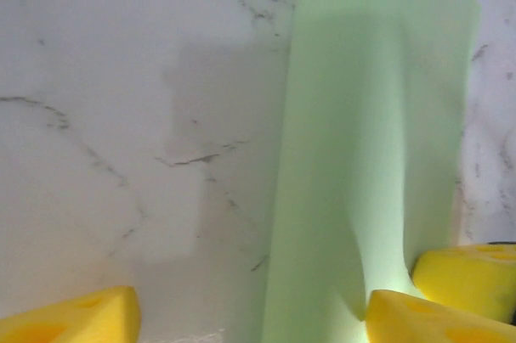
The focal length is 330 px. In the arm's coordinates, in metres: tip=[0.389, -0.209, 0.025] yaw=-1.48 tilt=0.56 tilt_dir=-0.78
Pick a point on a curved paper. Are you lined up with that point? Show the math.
Curved paper: pixel (353, 170)
Spot straight below the gripper: (235, 288)
Gap right in the picture ≈ 0.043 m
Gap up in the picture ≈ 0.036 m
Picture right, in the arm's axes = (cos(yaw), sin(yaw)) = (cos(-1.48), sin(-1.48)) = (0.091, -0.996)
Picture up, in the arm's axes = (-sin(yaw), cos(yaw)) = (0.996, 0.091)
Move = gap right * picture right + gap up * picture up = 0.043 * (0.091, -0.996) + 0.036 * (0.996, 0.091) = (0.040, -0.040) m
Goal = tip + move = (0.389, -0.209) + (0.040, -0.040) = (0.429, -0.249) m
Distance to move = sqrt(0.040^2 + (-0.040)^2) = 0.057 m
Lined up (within 0.02 m)? 0.057 >= 0.02, so no
